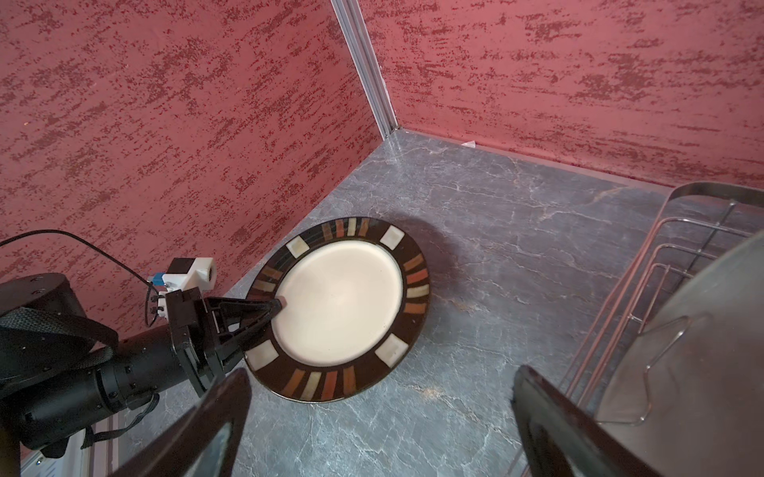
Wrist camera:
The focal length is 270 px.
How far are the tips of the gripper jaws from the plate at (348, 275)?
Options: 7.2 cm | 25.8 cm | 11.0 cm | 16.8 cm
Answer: 25.8 cm
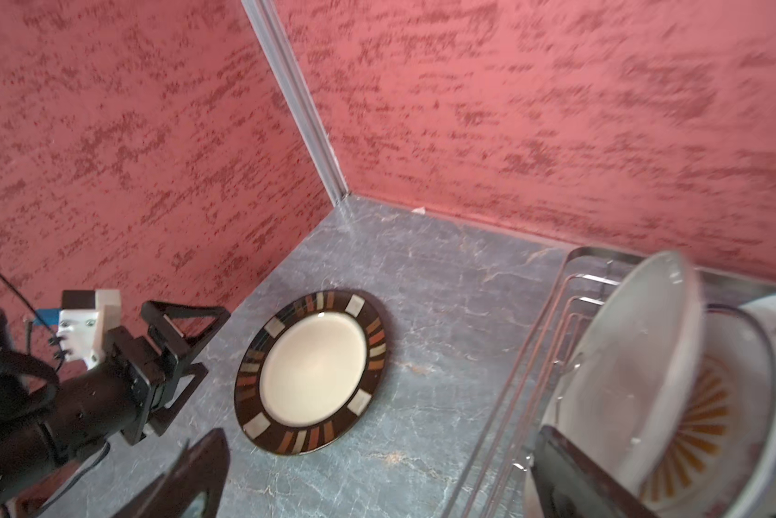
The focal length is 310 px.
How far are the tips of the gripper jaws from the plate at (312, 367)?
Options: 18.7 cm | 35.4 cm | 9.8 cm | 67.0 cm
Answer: 35.4 cm
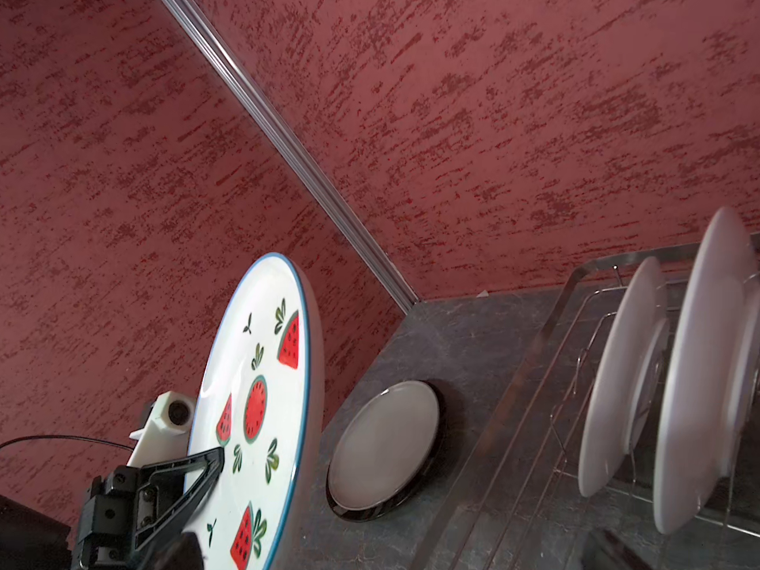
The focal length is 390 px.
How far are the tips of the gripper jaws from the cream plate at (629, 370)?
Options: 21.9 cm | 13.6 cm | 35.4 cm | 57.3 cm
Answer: 21.9 cm
